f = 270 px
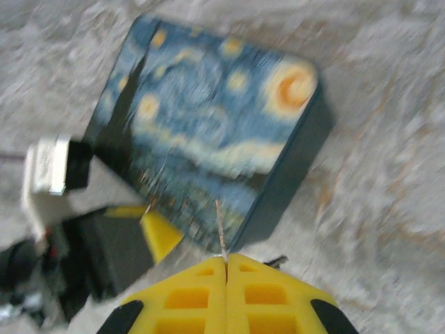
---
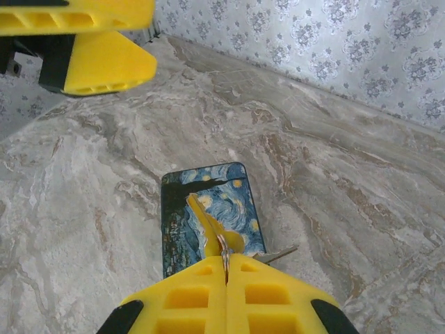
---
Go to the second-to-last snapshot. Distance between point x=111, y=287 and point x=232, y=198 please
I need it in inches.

I get 4.5 inches.

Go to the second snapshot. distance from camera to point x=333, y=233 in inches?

16.6 inches, roughly.

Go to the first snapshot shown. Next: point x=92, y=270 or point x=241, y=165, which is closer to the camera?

It looks like point x=241, y=165 is nearer.

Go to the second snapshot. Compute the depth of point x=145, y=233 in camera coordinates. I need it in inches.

Roughly 17.3 inches from the viewpoint.

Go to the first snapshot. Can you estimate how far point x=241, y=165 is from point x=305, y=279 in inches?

Roughly 4.5 inches in a straight line.

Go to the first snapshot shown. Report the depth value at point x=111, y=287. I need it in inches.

7.6 inches from the camera.

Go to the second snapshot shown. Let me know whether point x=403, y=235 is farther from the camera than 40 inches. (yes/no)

no

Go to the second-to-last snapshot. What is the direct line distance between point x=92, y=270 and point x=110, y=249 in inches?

roughly 0.9 inches

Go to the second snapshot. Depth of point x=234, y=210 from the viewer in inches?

14.6 inches or so.

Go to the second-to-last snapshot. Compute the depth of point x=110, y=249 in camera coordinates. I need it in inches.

Its depth is about 7.5 inches.

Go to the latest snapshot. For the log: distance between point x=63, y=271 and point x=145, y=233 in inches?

5.2 inches

